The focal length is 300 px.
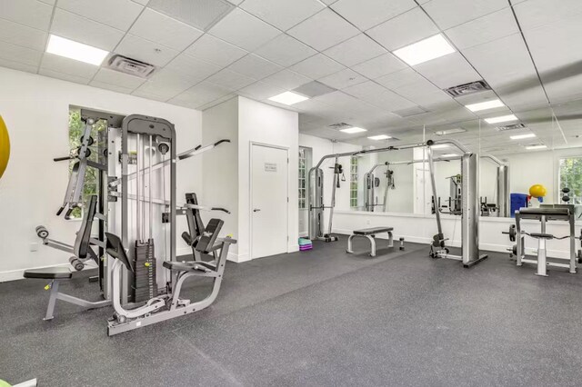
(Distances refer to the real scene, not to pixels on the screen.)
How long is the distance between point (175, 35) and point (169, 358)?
314cm

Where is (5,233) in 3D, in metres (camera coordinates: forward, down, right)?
(4.10, 0.55, -3.87)

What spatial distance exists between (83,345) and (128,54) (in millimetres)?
3242

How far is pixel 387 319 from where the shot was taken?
2.84 meters

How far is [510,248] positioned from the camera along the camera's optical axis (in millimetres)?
5785

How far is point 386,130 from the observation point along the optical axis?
789cm

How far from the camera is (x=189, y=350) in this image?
2.28 metres

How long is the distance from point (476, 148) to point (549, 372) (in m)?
6.20

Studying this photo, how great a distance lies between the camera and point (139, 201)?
10.1ft

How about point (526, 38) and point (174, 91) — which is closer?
point (526, 38)

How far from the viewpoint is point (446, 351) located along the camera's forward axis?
2250 millimetres

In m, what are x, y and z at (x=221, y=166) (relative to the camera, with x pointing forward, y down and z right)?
(5.57, -0.49, -1.28)

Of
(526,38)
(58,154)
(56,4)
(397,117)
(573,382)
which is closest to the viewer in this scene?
(573,382)

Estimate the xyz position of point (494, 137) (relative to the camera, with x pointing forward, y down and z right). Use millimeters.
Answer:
(7508, -1391, 5055)

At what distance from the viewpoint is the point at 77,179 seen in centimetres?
304

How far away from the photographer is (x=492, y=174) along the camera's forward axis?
7133 mm

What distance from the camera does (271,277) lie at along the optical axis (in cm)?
428

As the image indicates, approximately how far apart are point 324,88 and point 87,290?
14.3 ft

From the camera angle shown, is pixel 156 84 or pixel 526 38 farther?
pixel 156 84

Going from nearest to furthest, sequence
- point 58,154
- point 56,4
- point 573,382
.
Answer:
point 573,382, point 56,4, point 58,154

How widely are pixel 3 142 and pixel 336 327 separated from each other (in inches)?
100

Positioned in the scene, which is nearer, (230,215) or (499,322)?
(499,322)

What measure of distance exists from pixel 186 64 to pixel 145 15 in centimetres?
106
